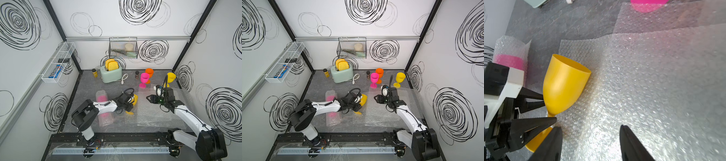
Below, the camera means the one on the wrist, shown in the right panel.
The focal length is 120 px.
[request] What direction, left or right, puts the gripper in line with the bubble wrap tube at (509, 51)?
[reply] Left.
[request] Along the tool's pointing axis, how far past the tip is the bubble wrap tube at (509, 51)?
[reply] About 0.289 m.
